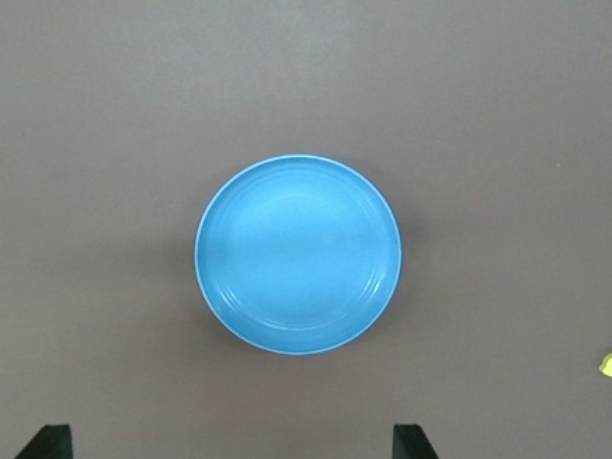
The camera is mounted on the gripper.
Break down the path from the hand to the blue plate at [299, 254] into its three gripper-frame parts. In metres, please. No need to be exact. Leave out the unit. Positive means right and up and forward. (+0.04, +0.01, +0.38)
